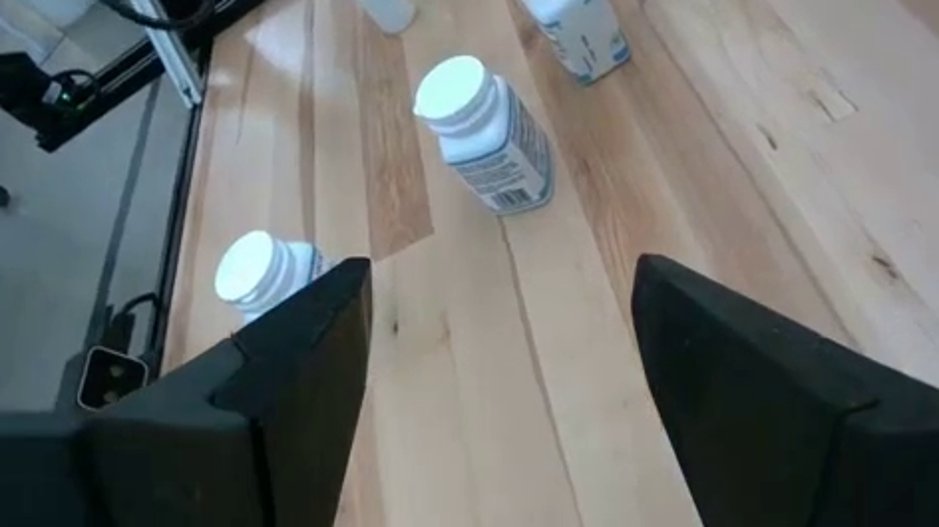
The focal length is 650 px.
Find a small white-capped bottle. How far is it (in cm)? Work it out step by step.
Location: (267, 267)
Opposite edges: (223, 299), (298, 243)
Span in pixels = √((298 − 223)² + (299 − 243)²) = 94 px
Actual span ≈ 4.7 cm
Depth = focal length × actual span ÷ span in pixels = 650 × 4.7 ÷ 94 = 32.5 cm
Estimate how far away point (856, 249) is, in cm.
25.9
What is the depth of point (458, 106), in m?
0.31
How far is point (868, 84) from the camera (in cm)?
29.2
